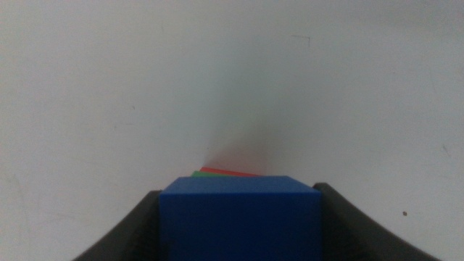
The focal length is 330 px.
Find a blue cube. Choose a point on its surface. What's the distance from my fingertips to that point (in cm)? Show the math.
Where the fingertips would meet: at (245, 211), depth: about 11.9 cm
Blue cube: at (234, 218), depth: about 10.7 cm
Forward = object depth - fingertip depth = 10.7 - 11.9 = -1.2 cm
Right of the fingertips: about -0.4 cm
Down from the fingertips: about 0.0 cm
Straight-line distance = sqrt(forward^2 + right^2 + down^2) = sqrt((-1.2)^2 + (-0.4)^2 + 0.0^2) = 1.3 cm
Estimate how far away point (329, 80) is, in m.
0.259
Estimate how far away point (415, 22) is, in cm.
26.4
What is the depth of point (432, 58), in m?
0.263
